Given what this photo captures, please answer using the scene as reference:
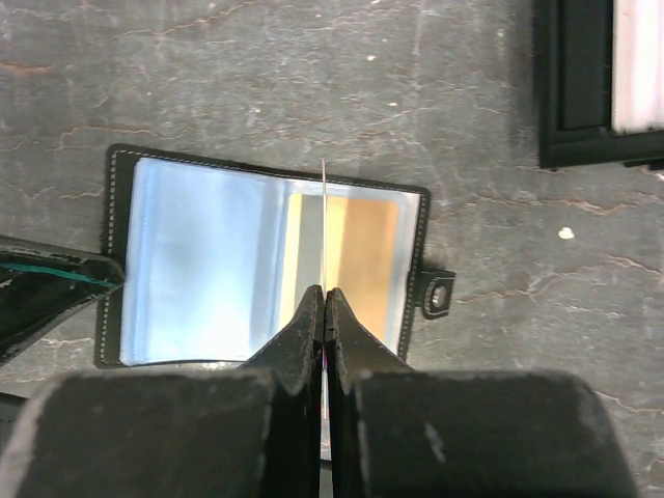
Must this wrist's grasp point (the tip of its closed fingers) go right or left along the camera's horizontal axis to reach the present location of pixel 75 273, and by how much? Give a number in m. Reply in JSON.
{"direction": "left", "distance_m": 0.102}

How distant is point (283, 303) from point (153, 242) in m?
0.078

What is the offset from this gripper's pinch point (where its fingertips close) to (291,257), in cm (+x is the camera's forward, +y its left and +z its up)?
(6.5, 1.8, 1.4)

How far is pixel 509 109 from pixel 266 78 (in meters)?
0.126

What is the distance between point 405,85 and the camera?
0.207m

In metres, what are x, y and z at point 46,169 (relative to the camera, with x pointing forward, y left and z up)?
(0.218, 0.154, 0.044)

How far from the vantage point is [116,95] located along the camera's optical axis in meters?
0.213

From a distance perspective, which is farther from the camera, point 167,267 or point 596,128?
point 167,267

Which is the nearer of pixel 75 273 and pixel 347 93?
pixel 75 273

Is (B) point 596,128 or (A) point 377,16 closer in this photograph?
(B) point 596,128

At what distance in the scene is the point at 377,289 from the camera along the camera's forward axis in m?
0.214

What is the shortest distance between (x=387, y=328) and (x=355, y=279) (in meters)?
0.032

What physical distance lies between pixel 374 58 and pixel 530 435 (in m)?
0.209

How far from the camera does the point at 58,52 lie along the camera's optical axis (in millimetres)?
212

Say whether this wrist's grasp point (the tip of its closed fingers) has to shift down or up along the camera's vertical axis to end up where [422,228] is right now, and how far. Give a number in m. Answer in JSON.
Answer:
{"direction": "up", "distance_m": 0.029}

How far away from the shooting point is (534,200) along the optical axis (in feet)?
0.692

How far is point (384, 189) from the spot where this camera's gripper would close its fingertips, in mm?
85

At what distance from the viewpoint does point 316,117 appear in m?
0.211

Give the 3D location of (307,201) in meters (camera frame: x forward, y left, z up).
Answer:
(0.211, 0.012, 0.025)

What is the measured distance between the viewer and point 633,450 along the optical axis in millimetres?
222

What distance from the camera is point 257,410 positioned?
0.032 metres

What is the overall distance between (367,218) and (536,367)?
0.123 meters

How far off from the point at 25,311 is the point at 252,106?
13.7cm

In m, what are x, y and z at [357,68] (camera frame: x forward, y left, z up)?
(0.207, -0.014, 0.093)

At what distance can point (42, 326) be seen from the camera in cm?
15.6
